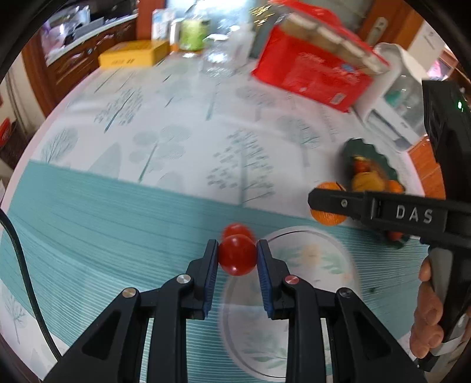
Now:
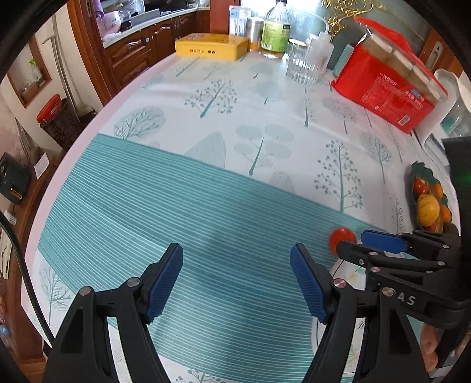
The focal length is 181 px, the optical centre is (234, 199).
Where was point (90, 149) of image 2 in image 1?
[24, 176]
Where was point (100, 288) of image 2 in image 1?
[40, 301]
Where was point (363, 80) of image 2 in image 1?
[283, 62]
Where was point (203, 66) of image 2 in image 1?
[121, 77]
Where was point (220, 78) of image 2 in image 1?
[131, 87]
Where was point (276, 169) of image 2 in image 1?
[166, 171]
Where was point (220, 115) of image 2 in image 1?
[121, 126]
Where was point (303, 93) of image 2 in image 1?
[213, 87]
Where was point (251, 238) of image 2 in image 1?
[140, 244]
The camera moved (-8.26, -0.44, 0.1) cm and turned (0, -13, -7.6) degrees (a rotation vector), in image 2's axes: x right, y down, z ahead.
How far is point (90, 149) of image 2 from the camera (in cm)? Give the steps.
Match in image 1: (24, 176)
Lens distortion: too large to triangulate
Estimated depth ≈ 22.4 cm
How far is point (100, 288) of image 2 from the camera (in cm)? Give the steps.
Match in image 1: (40, 301)
Lens distortion: too large to triangulate
Estimated depth ≈ 14.7 cm
